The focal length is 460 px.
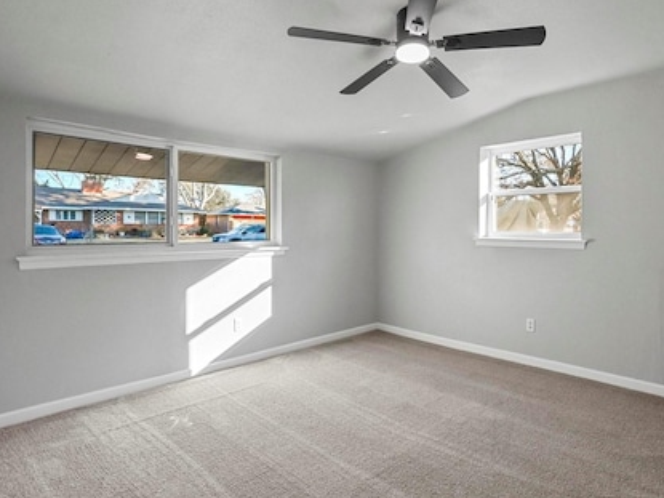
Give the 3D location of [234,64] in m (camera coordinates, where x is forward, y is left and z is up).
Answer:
(2.98, 0.61, 1.18)

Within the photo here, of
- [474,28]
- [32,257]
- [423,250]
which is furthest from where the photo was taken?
[423,250]

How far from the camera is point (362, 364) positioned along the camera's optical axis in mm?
4385

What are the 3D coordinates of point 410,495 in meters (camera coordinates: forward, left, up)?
(2.32, -0.40, -1.22)

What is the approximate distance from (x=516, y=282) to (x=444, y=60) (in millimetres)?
2225

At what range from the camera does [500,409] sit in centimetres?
329

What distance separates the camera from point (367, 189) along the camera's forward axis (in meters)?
5.54

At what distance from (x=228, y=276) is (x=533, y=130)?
10.2 ft

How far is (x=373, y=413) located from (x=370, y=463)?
0.66m

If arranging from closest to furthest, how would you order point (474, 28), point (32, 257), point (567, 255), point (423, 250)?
point (474, 28), point (32, 257), point (567, 255), point (423, 250)

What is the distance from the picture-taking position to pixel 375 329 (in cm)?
572

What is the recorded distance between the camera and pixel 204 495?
94.7 inches

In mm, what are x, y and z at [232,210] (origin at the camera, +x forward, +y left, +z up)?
(4557, 935, 376)

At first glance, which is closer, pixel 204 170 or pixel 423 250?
pixel 204 170

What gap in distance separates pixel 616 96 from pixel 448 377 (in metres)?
2.70

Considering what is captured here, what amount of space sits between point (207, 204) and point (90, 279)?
1181 millimetres

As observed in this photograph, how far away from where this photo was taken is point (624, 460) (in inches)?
99.7

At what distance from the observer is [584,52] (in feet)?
9.81

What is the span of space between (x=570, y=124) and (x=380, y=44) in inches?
94.5

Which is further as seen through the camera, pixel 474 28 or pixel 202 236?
pixel 202 236

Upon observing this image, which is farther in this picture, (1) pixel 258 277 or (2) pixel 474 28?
(1) pixel 258 277

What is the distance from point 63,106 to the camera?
3387 millimetres

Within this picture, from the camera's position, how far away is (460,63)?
3154 mm
